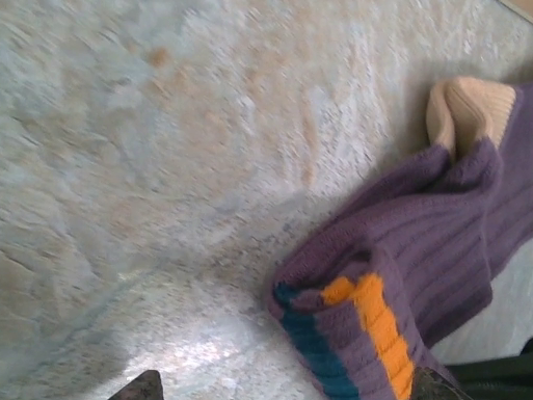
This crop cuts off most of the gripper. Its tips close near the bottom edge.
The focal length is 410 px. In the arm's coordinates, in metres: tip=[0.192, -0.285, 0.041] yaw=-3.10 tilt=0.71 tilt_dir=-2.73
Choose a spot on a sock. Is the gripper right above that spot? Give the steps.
Sock: pixel (442, 229)
Going straight down, the gripper lands at: (216, 341)
Error right in the image: about 0.085 m
Error up in the image: about 0.025 m
Image right, in the arm's axes = (cos(yaw), sin(yaw)) = (cos(-3.10), sin(-3.10)) = (-0.999, -0.042)
Image up, in the arm's axes = (-sin(yaw), cos(yaw)) = (0.042, -0.999)
Move = error right * image right + error up * image up = 0.085 * (-0.999, -0.042) + 0.025 * (0.042, -0.999) = (-0.084, -0.029) m
Target = tip + move = (0.192, -0.285) + (-0.084, -0.029) = (0.108, -0.314) m
Distance to move = sqrt((-0.084)^2 + (-0.029)^2) = 0.089 m
Lined up (within 0.02 m)? 0.089 >= 0.02, so no
